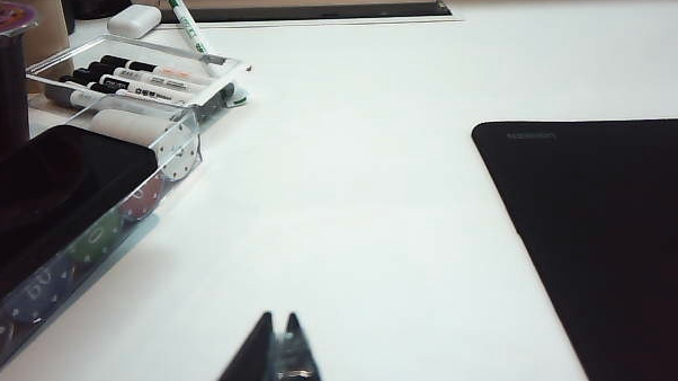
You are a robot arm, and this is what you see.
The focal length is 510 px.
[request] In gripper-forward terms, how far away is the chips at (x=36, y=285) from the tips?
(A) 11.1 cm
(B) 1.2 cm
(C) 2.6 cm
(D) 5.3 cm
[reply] (A)
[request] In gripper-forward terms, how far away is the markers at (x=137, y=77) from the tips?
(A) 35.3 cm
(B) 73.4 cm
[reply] (A)
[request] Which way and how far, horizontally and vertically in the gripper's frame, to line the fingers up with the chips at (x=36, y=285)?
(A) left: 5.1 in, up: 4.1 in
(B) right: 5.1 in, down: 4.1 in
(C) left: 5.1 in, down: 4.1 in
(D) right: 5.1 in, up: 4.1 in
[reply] (C)
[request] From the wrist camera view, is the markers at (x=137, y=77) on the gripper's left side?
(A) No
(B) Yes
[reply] (B)
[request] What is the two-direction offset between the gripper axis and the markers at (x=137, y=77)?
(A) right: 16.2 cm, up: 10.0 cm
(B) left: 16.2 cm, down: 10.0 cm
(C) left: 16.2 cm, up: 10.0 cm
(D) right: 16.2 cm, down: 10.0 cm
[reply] (B)
